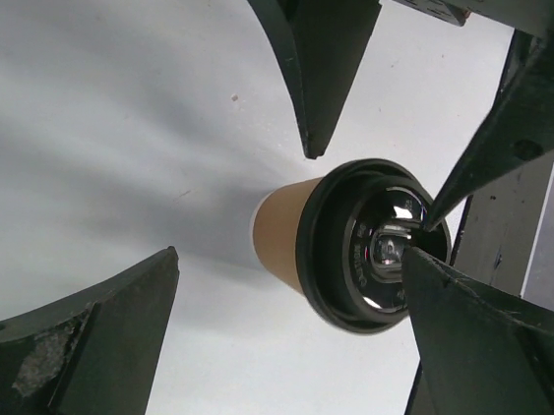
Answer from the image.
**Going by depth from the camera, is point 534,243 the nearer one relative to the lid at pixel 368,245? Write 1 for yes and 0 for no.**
0

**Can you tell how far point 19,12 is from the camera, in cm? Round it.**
20 cm

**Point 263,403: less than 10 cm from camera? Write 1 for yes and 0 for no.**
0

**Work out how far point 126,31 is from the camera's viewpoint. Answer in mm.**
224 mm

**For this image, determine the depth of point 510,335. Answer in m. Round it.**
0.07 m

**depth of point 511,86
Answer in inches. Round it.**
4 in

